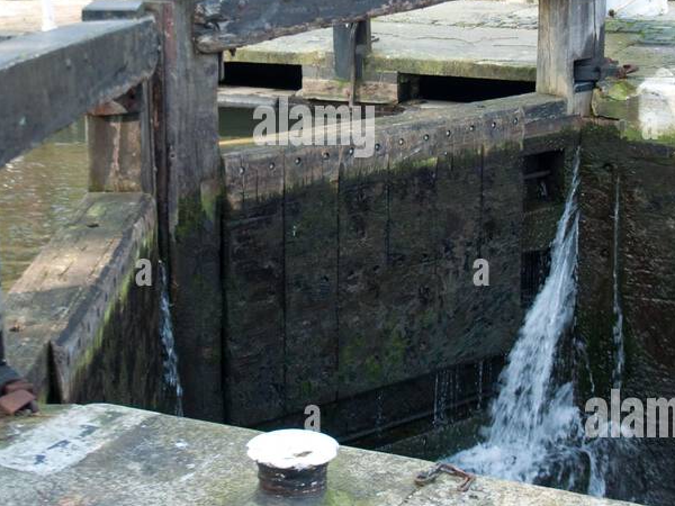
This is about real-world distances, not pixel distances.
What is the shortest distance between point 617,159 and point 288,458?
182 inches

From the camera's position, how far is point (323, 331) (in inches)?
278

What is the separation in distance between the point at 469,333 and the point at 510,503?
402cm

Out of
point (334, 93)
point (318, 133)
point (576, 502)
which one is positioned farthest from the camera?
point (334, 93)

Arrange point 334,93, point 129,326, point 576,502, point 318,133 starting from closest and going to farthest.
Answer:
point 576,502 → point 129,326 → point 318,133 → point 334,93

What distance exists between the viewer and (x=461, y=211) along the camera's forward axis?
752cm

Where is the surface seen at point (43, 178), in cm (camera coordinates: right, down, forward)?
(-187, -48, 878)

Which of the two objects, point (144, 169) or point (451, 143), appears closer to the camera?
point (144, 169)

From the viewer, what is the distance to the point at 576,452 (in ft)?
25.8

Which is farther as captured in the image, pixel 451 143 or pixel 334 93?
pixel 334 93

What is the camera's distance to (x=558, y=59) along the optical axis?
7.67 meters

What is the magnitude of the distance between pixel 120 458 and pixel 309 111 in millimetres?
5144

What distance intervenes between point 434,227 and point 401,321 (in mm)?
532

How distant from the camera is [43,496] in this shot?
3.69 meters

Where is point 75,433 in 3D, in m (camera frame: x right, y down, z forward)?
(-0.77, 0.53, 4.10)

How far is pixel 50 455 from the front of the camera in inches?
155

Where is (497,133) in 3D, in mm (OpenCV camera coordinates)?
(867, -648, 7484)

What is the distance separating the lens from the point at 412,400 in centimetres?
757

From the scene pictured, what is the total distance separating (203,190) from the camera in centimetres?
636

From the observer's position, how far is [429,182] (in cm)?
735

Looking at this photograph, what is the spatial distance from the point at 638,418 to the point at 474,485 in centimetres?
426

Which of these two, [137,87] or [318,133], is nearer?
[137,87]

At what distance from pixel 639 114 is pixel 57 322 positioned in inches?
156
